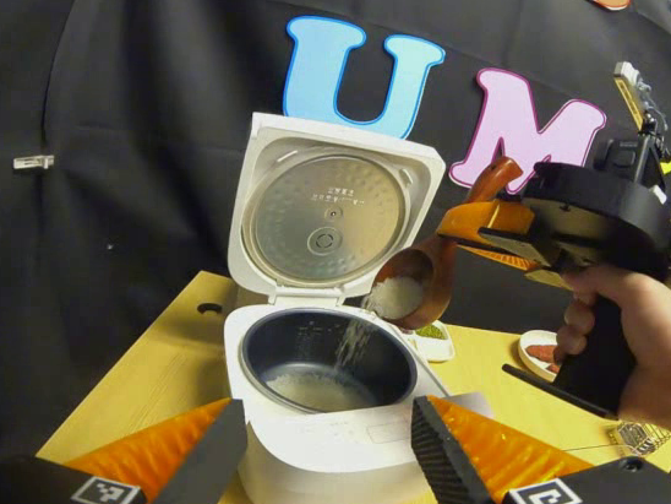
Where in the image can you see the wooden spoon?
(425, 274)

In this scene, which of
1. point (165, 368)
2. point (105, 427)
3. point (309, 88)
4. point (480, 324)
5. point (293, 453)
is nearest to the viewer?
point (293, 453)

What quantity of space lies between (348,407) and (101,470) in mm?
433

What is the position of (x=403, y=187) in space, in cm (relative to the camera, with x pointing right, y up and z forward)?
(8.2, 8.7, 45.7)

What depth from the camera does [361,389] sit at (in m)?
0.506

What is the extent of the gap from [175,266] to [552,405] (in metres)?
0.871

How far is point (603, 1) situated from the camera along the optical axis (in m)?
0.617

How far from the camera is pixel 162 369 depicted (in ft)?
1.693

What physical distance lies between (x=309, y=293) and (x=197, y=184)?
438 mm

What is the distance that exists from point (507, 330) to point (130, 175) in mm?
1005

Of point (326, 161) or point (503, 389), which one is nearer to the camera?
point (326, 161)

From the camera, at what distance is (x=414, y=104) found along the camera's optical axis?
2.443ft

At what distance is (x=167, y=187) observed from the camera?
785 mm

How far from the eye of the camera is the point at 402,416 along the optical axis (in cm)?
31.0

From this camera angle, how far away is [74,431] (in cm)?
34.9

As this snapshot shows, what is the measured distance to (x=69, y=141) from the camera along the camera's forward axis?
68.2 centimetres

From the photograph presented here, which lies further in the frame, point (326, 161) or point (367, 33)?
point (367, 33)

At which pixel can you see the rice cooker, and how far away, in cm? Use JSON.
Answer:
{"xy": [325, 390], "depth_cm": 50.2}

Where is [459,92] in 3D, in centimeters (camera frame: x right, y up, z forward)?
(26.6, 37.7, 73.5)
